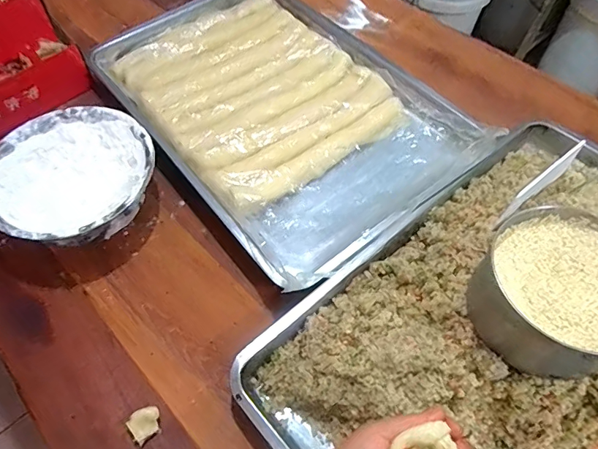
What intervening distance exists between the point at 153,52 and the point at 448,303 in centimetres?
65.1

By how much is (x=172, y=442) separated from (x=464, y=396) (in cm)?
30.6

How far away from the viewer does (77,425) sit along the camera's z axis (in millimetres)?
456

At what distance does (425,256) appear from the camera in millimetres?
535

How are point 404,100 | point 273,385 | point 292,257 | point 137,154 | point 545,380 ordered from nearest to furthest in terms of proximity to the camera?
1. point 545,380
2. point 273,385
3. point 292,257
4. point 137,154
5. point 404,100

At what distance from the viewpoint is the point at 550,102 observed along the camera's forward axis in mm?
740

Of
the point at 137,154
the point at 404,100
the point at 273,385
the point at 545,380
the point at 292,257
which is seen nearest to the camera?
the point at 545,380

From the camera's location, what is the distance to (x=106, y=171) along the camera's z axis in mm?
611

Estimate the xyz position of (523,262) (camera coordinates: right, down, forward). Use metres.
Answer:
(0.209, 0.036, 0.418)

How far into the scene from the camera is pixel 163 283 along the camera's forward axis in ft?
1.856

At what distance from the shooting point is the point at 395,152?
26.27 inches

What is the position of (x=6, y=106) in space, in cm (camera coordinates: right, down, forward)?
(-47.4, -19.1, 68.5)

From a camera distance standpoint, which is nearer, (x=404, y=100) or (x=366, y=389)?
(x=366, y=389)

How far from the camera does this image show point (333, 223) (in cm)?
58.1

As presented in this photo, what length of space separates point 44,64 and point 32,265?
34.1 centimetres

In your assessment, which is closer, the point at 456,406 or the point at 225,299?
the point at 456,406

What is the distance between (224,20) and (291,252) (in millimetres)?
519

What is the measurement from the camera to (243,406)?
43.0 centimetres

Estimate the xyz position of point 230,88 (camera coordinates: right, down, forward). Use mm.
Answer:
(-116, -227, 735)

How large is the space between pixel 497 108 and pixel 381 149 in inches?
9.95

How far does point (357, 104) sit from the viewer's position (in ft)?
2.314

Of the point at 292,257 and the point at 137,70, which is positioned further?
the point at 137,70

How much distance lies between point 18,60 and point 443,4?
135.5 centimetres
